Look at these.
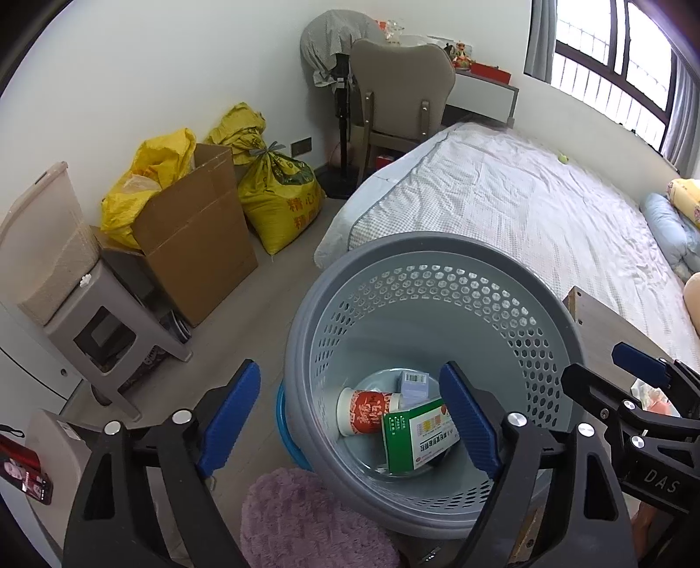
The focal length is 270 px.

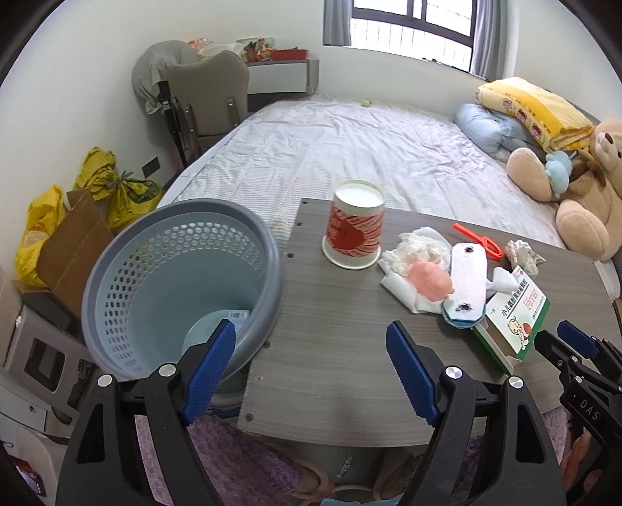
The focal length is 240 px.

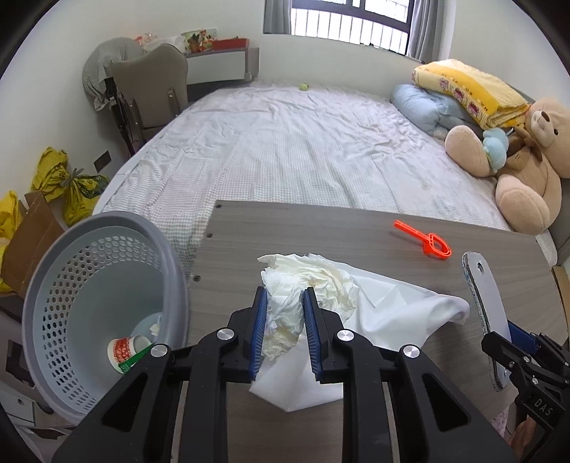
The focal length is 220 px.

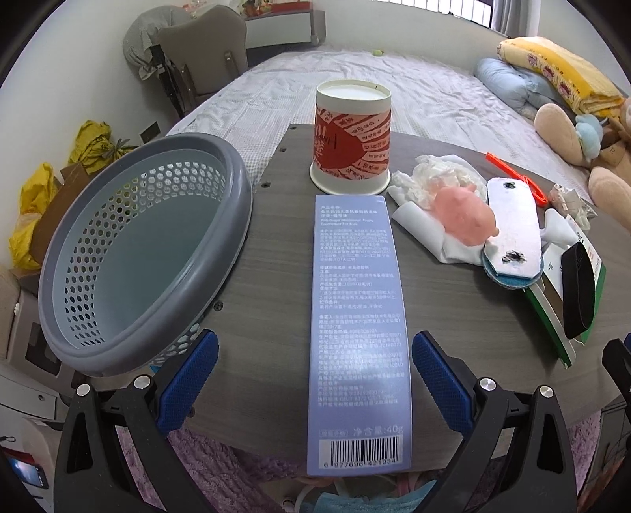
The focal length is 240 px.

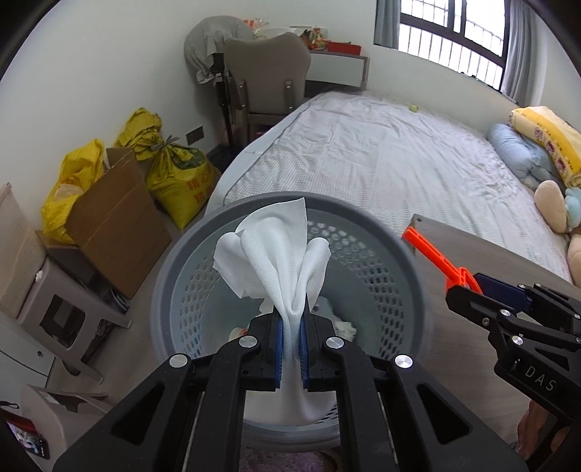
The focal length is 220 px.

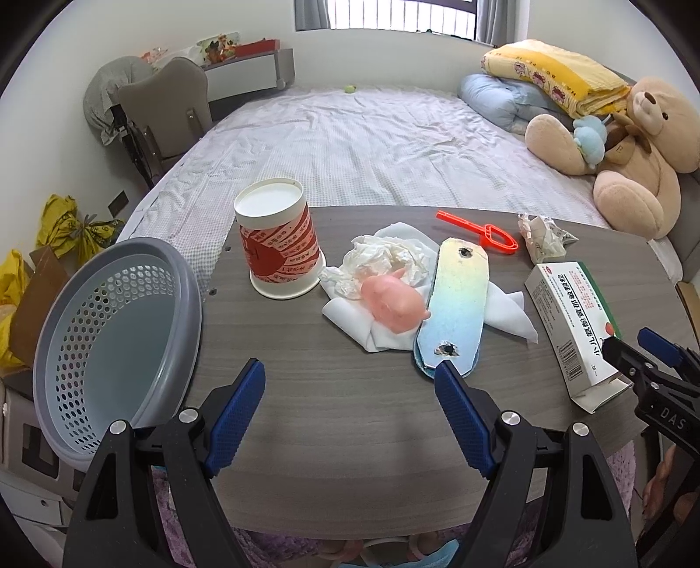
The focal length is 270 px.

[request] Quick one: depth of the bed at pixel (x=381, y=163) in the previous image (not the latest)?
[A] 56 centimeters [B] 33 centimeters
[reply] [A] 56 centimeters
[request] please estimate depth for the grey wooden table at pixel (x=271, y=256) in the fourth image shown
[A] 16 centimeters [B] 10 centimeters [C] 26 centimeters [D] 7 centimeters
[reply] [A] 16 centimeters
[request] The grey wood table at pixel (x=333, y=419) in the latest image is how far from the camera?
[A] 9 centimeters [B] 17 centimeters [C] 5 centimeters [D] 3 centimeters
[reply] [B] 17 centimeters
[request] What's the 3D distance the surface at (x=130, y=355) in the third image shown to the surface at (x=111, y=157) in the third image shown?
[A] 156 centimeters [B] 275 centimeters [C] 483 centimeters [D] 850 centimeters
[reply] [A] 156 centimeters
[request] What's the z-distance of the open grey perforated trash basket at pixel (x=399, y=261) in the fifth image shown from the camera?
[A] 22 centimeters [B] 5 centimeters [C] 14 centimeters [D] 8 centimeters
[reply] [A] 22 centimeters
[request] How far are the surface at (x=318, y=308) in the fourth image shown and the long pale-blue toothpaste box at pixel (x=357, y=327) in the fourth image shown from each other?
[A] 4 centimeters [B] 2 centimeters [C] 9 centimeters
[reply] [B] 2 centimeters
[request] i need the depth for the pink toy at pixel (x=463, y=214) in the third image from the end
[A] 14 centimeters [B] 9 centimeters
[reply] [A] 14 centimeters
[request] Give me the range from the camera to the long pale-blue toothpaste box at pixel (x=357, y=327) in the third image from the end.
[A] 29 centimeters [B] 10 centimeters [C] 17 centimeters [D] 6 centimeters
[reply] [B] 10 centimeters
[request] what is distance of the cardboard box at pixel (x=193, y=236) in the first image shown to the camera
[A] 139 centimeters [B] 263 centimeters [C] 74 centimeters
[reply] [C] 74 centimeters
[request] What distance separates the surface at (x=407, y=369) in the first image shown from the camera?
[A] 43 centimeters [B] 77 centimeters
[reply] [A] 43 centimeters
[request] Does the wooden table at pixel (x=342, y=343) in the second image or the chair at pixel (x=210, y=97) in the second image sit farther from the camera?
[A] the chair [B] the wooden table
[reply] [A] the chair
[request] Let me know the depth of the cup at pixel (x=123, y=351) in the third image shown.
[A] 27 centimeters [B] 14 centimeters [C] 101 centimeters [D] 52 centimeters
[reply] [A] 27 centimeters
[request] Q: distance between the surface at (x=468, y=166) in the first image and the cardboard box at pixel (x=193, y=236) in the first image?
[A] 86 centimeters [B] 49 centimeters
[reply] [A] 86 centimeters
